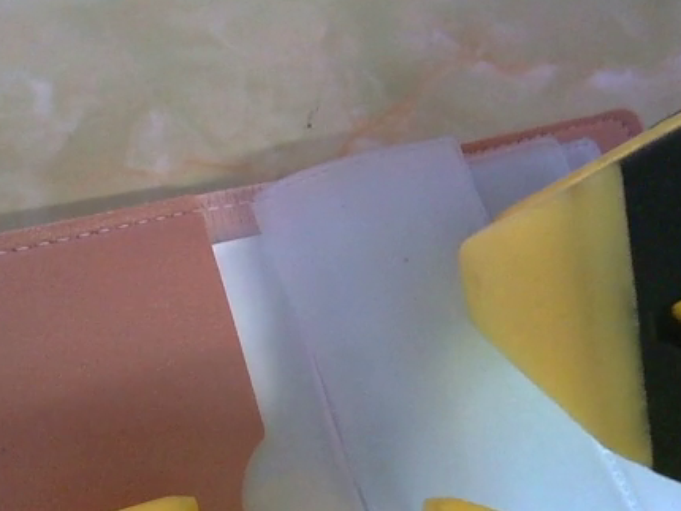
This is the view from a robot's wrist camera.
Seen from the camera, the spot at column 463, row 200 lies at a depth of 12.4 cm.
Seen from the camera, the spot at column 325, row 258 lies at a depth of 11.2 cm.
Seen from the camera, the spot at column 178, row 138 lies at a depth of 11.1 cm.
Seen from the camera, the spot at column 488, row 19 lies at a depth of 14.2 cm.
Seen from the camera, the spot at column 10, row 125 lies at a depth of 10.2 cm.
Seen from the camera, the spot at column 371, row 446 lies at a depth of 10.8 cm.
